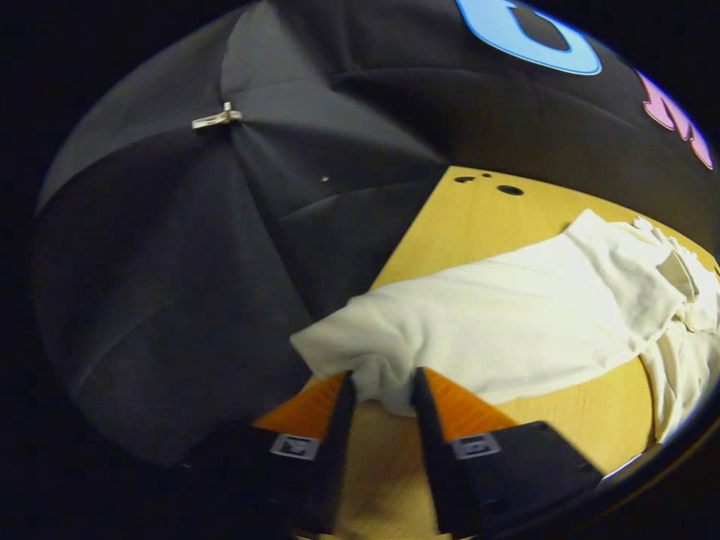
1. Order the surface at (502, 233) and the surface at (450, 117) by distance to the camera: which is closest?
The surface at (502, 233)
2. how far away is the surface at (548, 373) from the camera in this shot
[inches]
4.5 in
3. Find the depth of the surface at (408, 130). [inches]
16.1 in
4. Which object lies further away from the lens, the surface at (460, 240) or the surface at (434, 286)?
The surface at (460, 240)
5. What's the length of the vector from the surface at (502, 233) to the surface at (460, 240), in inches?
2.4 in
